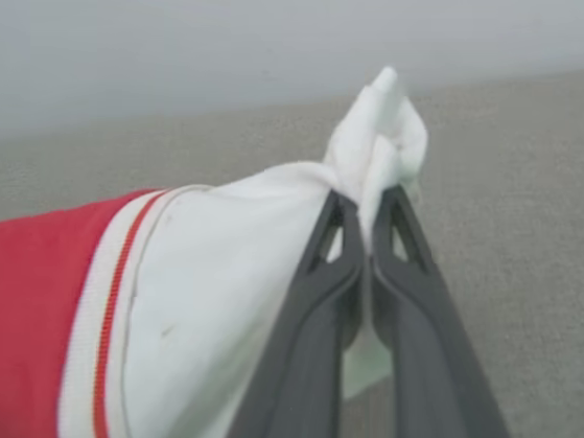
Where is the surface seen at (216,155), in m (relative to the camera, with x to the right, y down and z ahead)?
(-0.058, -0.051, 0.411)

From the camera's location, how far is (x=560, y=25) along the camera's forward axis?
0.504 m

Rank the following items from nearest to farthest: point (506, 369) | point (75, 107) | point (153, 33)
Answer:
point (506, 369), point (153, 33), point (75, 107)

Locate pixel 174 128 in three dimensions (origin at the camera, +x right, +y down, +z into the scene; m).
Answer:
(-0.102, -0.081, 0.462)

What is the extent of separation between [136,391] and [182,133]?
1.145 feet

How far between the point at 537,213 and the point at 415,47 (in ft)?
1.028

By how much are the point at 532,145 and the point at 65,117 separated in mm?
571

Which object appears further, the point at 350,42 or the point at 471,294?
the point at 350,42

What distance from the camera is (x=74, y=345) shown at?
13.9 centimetres

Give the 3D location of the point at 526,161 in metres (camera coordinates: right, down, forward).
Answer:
(0.160, -0.039, 0.330)

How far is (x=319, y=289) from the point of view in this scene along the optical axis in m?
0.079

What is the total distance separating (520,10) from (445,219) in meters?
0.326

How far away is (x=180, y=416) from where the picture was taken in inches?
5.00

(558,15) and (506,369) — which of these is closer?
(506,369)

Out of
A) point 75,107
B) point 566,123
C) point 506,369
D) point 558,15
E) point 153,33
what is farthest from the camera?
point 75,107

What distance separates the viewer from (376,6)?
518mm

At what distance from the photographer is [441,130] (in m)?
0.372

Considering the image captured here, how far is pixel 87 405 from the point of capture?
0.133 m

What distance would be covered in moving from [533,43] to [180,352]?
21.41 inches

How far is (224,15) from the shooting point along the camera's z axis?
0.549 metres

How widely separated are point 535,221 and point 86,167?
0.351m

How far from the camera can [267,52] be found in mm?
574

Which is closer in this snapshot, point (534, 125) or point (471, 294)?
point (471, 294)
